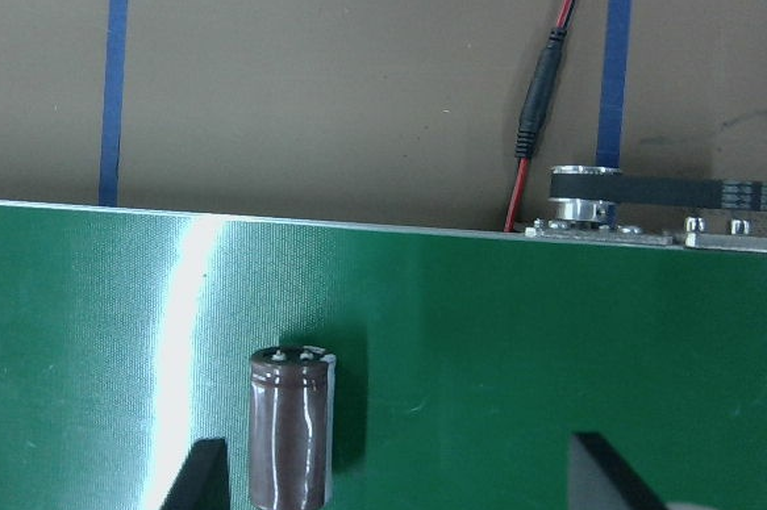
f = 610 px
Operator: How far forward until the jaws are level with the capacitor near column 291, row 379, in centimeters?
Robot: 4.7 cm.
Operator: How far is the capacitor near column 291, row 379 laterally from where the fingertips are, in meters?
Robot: Left by 0.032 m.
